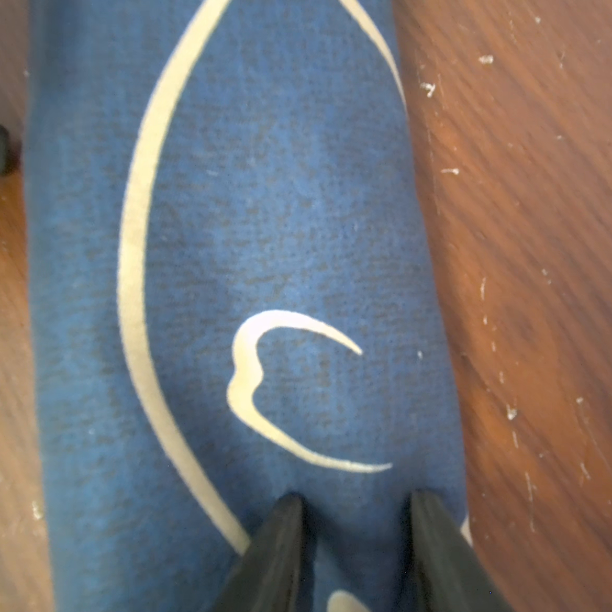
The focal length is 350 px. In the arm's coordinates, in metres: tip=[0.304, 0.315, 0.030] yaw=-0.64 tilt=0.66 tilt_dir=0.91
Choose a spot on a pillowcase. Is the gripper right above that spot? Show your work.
Pillowcase: at (258, 243)
Spot straight below the gripper: (352, 517)
Error right in the picture ≈ -0.025 m
Error up in the picture ≈ 0.065 m
Picture right, in the arm's axes = (cos(yaw), sin(yaw)) = (cos(-0.64), sin(-0.64)) = (0.802, -0.597)
Picture up, in the arm's axes = (-sin(yaw), cos(yaw)) = (0.597, 0.802)
Move = error right × picture right + error up × picture up = -0.025 × (0.802, -0.597) + 0.065 × (0.597, 0.802) = (0.019, 0.067) m
Target = tip + move = (0.304, 0.315) + (0.019, 0.067) = (0.323, 0.382) m
Distance to move = √(0.019² + 0.067²) = 0.070 m
Lined up (within 0.02 m)? 0.070 ≥ 0.02, so no
